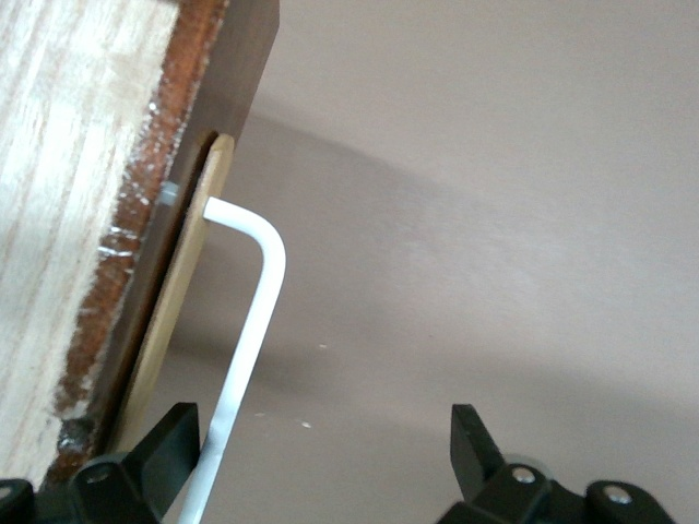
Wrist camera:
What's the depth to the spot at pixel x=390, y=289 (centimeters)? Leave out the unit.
28.9
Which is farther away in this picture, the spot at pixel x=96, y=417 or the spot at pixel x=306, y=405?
spot at pixel x=306, y=405
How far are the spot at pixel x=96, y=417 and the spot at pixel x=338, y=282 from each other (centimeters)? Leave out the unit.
17.7
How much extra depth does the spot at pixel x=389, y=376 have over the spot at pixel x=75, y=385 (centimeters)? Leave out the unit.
17.0
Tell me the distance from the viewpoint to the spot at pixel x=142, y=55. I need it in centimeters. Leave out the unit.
13.8
